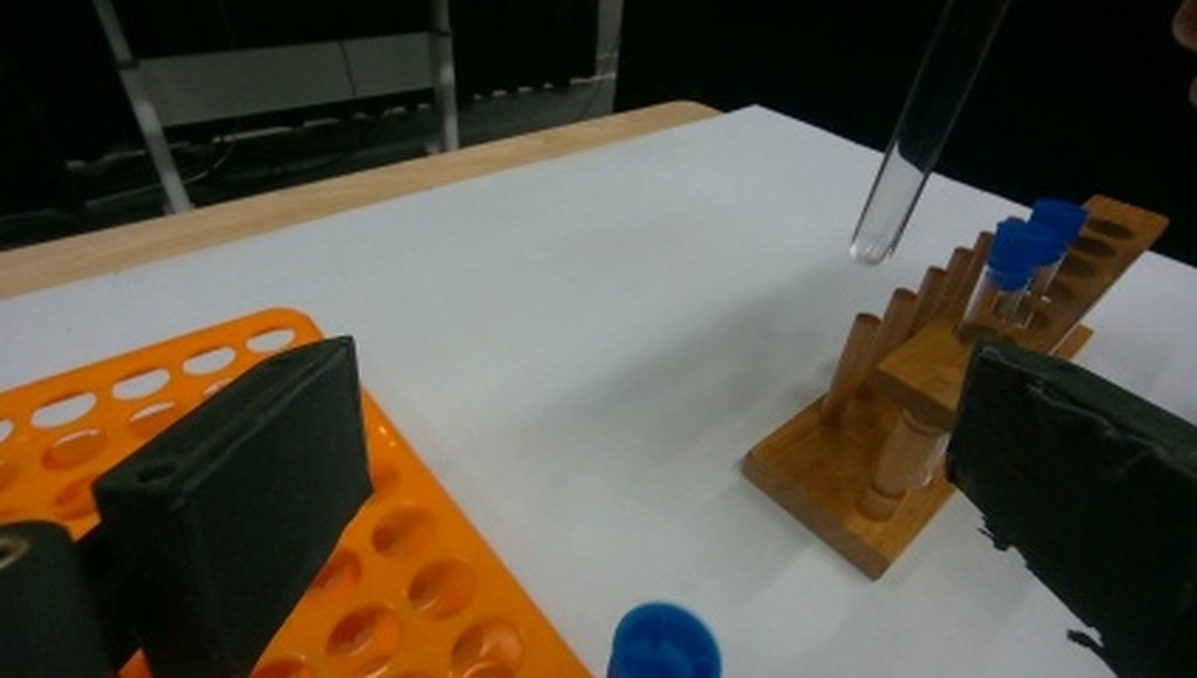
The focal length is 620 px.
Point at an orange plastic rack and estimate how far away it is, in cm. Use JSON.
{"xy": [416, 608], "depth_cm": 16.8}
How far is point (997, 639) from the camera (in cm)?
21.9
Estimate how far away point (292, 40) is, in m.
1.78
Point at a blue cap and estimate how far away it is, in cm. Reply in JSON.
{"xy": [667, 648], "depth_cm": 9.2}
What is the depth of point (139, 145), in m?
1.84
